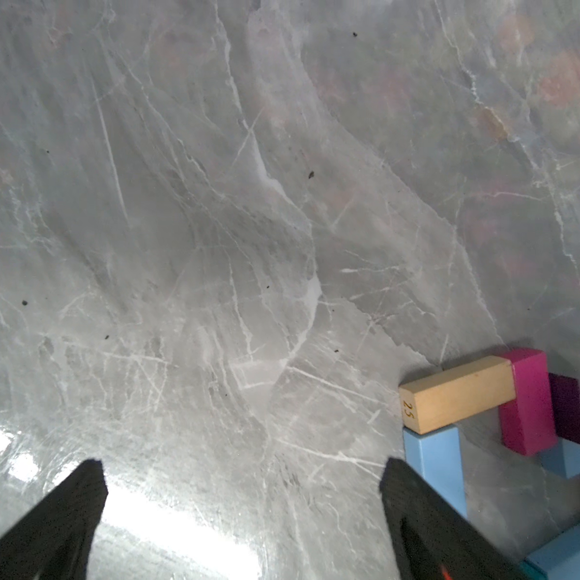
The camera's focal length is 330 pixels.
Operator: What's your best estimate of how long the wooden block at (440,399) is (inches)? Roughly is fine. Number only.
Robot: 3
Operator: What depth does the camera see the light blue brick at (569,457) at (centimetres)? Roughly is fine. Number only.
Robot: 22
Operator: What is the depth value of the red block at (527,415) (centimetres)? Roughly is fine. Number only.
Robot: 21
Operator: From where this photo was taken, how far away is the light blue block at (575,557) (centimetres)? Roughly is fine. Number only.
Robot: 23
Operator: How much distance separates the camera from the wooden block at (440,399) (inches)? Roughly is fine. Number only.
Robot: 8
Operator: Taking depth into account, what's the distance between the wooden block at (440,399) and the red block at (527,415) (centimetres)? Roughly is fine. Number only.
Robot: 7
